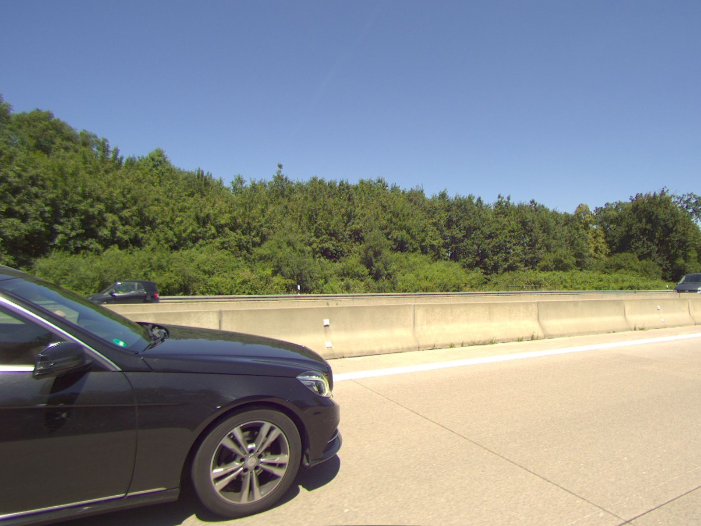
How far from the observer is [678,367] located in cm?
640

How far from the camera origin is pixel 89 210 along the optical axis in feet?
95.9

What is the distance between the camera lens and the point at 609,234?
75.0 meters

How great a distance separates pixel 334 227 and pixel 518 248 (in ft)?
131

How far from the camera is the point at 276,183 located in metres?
52.9

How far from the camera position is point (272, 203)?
1746 inches

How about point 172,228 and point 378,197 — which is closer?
point 172,228

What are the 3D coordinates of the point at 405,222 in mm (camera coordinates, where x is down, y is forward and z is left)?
(-3915, 43691, -5695)

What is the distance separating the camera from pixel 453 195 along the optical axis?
223 ft

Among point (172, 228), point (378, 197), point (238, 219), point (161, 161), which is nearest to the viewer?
point (172, 228)

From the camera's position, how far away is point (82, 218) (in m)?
29.7

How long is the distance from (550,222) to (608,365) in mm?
77900

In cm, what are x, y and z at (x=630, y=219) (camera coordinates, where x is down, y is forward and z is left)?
(-716, 7087, -4803)

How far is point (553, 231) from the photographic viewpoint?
245 ft

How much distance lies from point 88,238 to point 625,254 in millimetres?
71185

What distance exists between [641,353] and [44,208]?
108 feet

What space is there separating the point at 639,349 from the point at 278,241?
28974 millimetres

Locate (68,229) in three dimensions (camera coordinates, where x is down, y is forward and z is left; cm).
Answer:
(-210, 2892, 1796)

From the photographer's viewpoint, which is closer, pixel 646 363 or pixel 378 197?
pixel 646 363

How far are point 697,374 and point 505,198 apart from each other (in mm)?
71037

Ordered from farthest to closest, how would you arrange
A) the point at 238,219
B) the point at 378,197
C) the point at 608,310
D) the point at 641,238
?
the point at 641,238 > the point at 378,197 > the point at 238,219 > the point at 608,310

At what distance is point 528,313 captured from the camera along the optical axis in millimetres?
9596

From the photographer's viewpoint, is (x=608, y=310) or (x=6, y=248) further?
(x=6, y=248)
